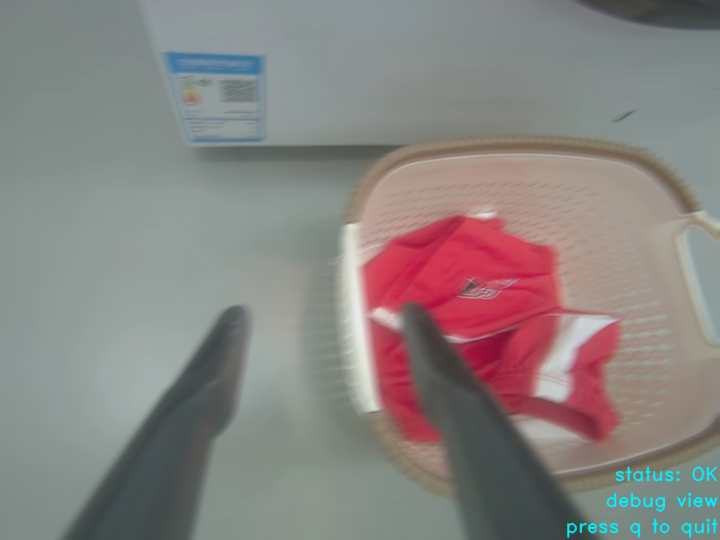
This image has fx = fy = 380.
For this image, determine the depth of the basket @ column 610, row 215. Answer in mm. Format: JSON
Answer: {"value_mm": 366}
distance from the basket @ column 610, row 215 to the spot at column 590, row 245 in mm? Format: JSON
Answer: {"value_mm": 39}
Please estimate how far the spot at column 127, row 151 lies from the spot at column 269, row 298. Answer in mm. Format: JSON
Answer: {"value_mm": 205}
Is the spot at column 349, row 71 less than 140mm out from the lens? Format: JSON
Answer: {"value": false}
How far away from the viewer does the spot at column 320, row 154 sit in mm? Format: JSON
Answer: {"value_mm": 413}
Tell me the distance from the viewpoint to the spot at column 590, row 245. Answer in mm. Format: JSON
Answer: {"value_mm": 396}
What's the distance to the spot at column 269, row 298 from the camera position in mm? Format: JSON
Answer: {"value_mm": 363}
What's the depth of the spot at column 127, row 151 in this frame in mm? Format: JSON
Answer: {"value_mm": 364}
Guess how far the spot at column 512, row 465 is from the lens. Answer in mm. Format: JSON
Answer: {"value_mm": 61}
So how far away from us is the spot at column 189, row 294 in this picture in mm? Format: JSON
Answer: {"value_mm": 346}
